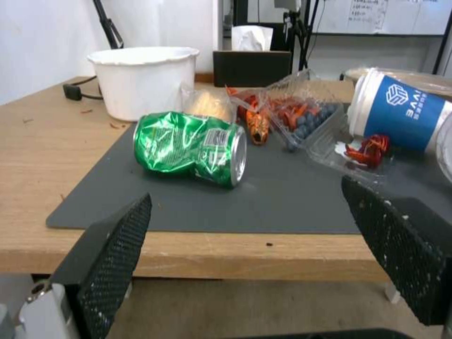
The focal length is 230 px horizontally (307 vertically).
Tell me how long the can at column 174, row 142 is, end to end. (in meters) 0.145
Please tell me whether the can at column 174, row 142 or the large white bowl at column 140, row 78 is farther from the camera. large white bowl
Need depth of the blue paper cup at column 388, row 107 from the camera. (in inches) 13.2
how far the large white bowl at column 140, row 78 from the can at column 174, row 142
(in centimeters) 17.8
